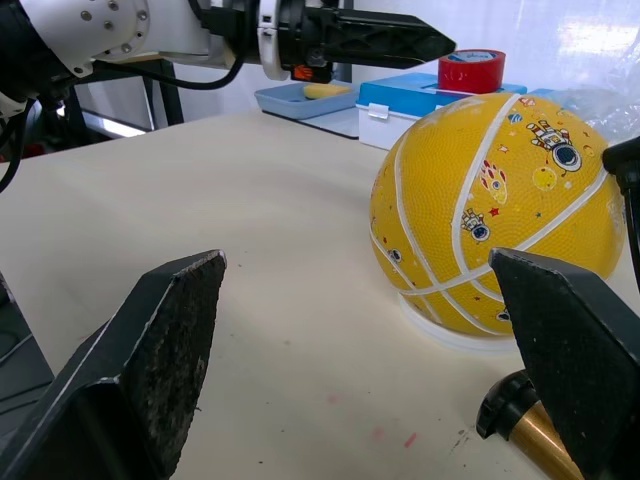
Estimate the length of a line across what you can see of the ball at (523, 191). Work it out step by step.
True span: about 14.9 cm
Opposite edges: (387, 274), (605, 142)
Span in the image = sqrt((605 - 387)^2 + (274 - 142)^2) = 255 px
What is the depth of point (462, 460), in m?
0.207
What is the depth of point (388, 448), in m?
0.214
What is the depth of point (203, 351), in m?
0.084
